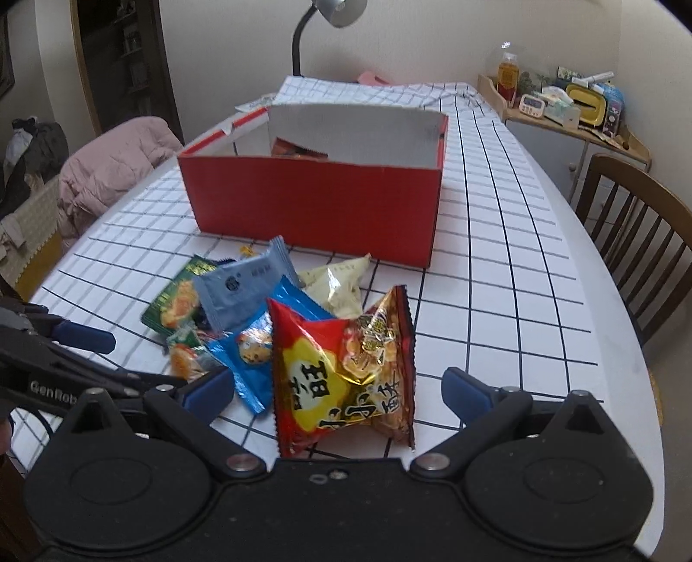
**Question:** Say whether the point at <487, 437> is located less than 2.8cm from the camera that shot this. (Y/N)
**Answer:** N

**Question:** Okay, the point at <449, 209> versus the point at <274, 257>: which one's closer to the camera?
**Answer:** The point at <274, 257>.

**Question:** Depth estimate for the point at <550, 366>, please.
**Answer:** It's 22.5cm away.

**Question:** How far is the point at <495, 175> from where the picture was taken?
**Answer:** The point at <495, 175> sits about 47.1cm away.

